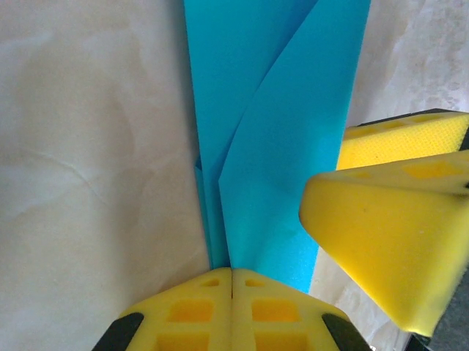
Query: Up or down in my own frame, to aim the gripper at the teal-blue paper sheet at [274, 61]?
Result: Up.
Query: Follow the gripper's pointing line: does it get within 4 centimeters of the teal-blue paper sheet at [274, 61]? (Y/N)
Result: N.
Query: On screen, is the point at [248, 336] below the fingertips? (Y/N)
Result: Y.
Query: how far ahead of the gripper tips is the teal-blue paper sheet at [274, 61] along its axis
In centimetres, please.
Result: 2.4 centimeters.
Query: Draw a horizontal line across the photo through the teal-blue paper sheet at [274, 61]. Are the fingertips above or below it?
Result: Below.
